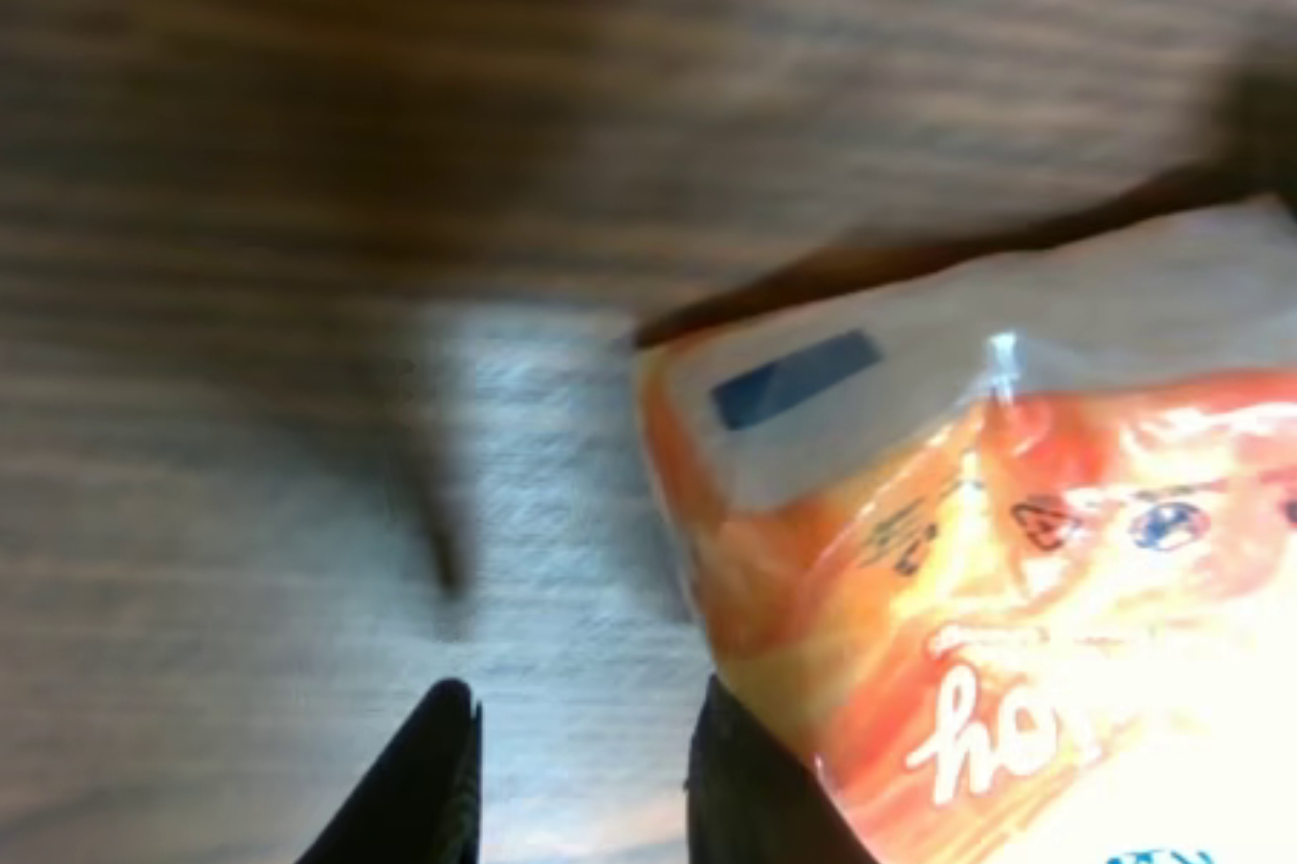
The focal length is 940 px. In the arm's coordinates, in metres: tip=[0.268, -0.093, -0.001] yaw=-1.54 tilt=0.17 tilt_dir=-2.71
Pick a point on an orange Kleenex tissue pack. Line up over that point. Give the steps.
Orange Kleenex tissue pack: pixel (1068, 480)
Spot straight below the gripper: (556, 642)
Offset right in the image ≈ 0.041 m
Offset up in the image ≈ 0.035 m
Image right, in the arm's axes = (cos(yaw), sin(yaw)) = (cos(-1.54), sin(-1.54)) = (0.031, -1.000)
Image up, in the arm's axes = (-sin(yaw), cos(yaw)) = (1.000, 0.031)
Move = offset right * image right + offset up * image up = 0.041 * (0.031, -1.000) + 0.035 * (1.000, 0.031) = (0.036, -0.040) m
Target = tip + move = (0.268, -0.093) + (0.036, -0.040) = (0.304, -0.133) m
Distance to move = sqrt(0.036^2 + (-0.040)^2) = 0.054 m
Lined up already (within 0.02 m)? 0.054 >= 0.02, so no
